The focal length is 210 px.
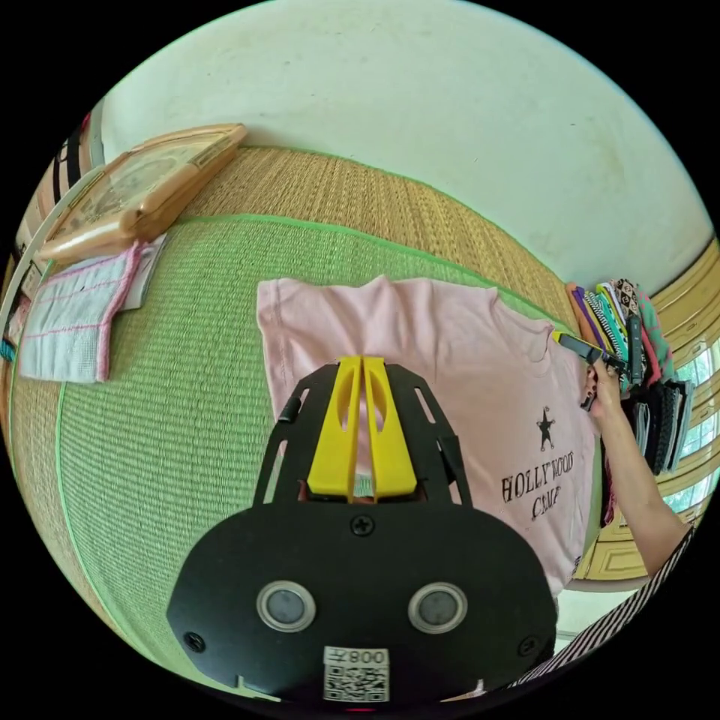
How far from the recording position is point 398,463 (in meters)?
0.07

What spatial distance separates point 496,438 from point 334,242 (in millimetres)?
285

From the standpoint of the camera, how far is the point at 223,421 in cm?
13.3

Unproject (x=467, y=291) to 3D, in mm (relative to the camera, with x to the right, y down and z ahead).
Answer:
(140, -101, 254)

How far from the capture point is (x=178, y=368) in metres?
0.13

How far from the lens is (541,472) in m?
0.22

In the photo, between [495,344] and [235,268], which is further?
[495,344]

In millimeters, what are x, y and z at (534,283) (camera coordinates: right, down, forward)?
(411, -200, 386)

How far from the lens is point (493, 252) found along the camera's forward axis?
1.118 feet

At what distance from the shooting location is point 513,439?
21.4cm

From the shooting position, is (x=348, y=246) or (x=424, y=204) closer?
(x=348, y=246)

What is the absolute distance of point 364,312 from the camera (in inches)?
7.60

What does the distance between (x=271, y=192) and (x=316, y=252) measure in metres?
0.14

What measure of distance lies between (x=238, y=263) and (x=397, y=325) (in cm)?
16.7

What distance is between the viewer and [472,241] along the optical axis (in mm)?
320

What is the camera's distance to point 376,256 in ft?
0.74

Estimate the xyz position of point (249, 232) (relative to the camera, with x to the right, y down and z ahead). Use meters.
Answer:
(-0.123, -0.144, 0.182)

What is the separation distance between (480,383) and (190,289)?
31.3cm

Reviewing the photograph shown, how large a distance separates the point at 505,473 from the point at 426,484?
0.715 ft

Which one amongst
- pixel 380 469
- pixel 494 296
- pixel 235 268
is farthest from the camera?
pixel 494 296

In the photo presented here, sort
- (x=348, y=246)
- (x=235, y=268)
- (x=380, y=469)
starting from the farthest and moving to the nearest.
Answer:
1. (x=348, y=246)
2. (x=235, y=268)
3. (x=380, y=469)

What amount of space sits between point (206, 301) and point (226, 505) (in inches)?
6.62

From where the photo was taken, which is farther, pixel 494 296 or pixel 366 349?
pixel 494 296
